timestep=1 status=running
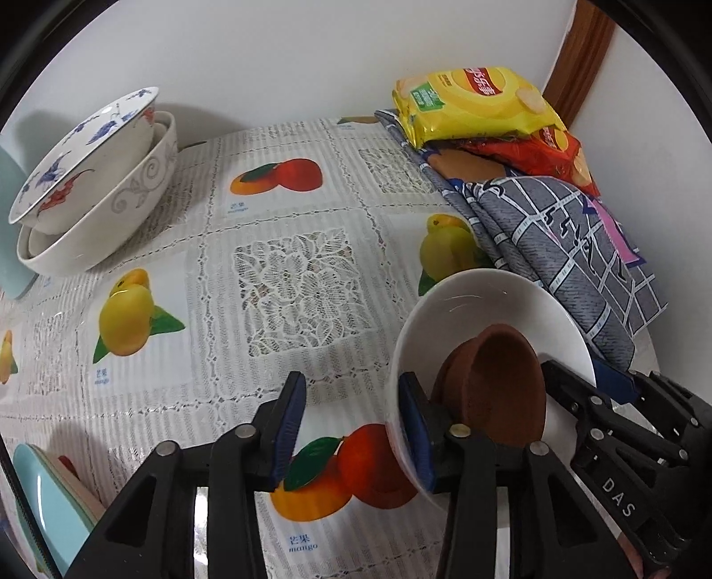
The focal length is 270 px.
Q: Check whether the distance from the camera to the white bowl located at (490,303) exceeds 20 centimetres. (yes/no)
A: no
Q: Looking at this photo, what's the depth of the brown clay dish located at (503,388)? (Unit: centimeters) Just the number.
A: 12.2
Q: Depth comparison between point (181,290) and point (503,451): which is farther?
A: point (181,290)
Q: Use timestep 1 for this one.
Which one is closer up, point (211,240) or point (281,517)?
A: point (281,517)
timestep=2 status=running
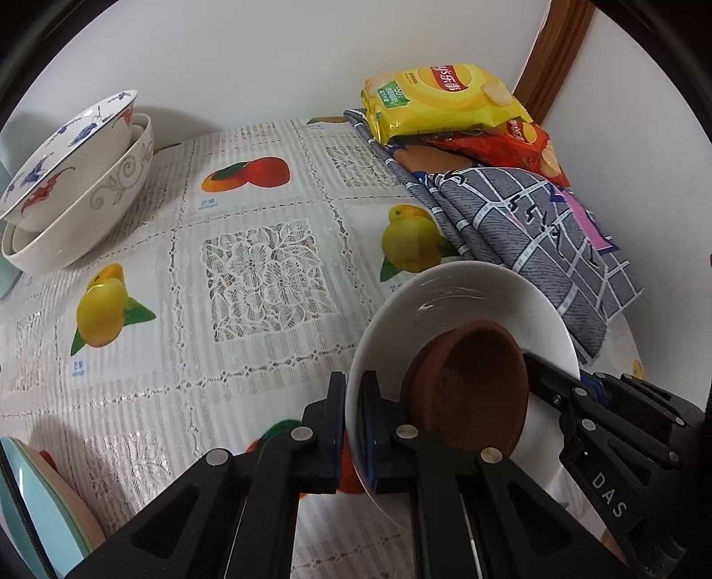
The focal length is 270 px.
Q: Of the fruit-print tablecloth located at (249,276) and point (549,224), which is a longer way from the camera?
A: point (549,224)
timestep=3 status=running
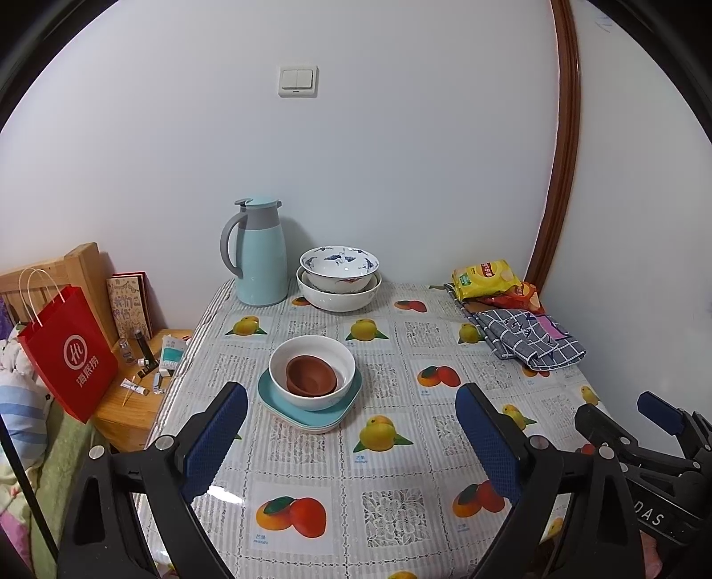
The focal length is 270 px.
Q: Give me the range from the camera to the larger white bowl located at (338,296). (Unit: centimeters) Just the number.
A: 54.5
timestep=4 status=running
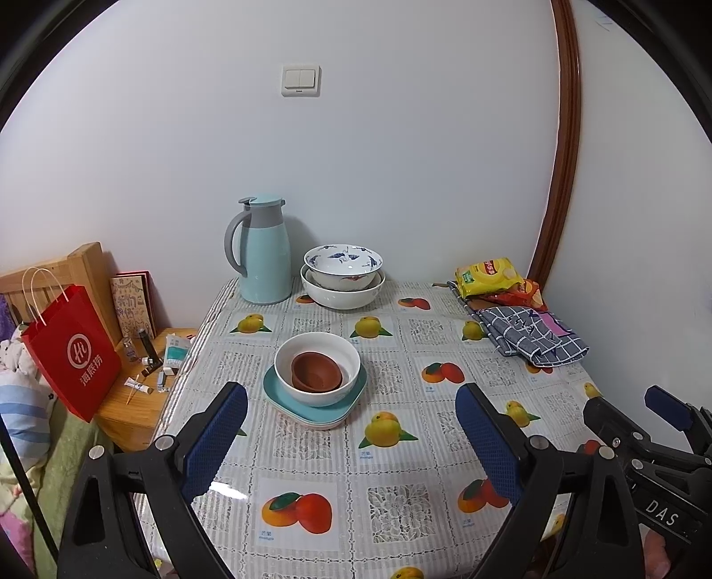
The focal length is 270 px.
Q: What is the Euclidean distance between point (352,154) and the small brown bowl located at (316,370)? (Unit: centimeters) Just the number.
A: 49.8
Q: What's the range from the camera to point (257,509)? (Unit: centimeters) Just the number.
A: 24.7
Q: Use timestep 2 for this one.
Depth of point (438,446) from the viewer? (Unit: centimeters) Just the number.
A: 6.9
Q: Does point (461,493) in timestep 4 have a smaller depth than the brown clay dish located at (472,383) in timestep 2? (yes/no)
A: no
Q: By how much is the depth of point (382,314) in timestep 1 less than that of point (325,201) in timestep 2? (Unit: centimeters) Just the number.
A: 4.0
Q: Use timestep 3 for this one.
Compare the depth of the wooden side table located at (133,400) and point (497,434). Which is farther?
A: wooden side table located at (133,400)
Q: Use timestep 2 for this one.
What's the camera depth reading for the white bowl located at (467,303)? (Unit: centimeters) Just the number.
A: 12.6
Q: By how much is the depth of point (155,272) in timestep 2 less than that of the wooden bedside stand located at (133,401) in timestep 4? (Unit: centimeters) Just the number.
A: 33.9
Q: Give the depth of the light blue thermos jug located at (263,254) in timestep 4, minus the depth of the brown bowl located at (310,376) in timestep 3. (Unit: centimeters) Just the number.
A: 16.8
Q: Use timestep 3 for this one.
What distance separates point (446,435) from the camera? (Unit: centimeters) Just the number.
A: 36.5
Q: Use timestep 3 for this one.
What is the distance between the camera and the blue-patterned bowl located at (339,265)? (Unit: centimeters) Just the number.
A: 68.5
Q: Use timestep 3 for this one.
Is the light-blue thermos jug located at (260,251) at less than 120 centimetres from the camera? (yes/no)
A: yes
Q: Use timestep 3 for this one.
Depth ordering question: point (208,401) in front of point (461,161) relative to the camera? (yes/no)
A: yes
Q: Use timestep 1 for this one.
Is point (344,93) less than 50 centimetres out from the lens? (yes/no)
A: yes
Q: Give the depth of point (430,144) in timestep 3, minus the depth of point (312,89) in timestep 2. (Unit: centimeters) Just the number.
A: 31.3
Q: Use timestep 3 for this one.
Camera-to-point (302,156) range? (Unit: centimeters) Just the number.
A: 56.4
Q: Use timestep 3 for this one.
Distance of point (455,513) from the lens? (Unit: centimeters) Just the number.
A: 25.8
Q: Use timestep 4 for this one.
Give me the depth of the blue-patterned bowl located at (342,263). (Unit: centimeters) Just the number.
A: 68.8
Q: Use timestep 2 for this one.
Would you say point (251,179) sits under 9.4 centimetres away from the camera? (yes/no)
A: no
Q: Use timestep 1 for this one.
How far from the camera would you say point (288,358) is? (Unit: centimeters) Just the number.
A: 15.2
